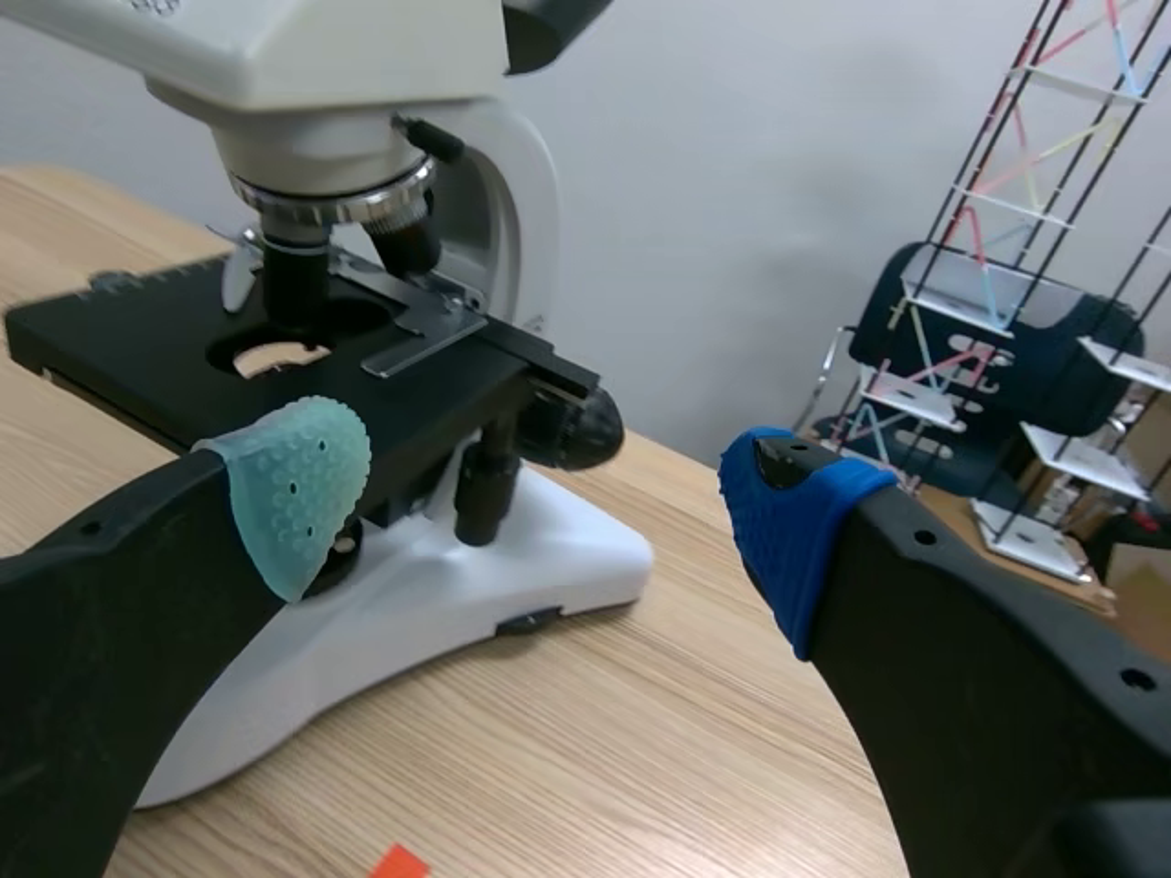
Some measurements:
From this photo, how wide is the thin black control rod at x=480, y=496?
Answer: 26 millimeters
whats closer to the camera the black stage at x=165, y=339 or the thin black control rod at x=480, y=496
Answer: the black stage
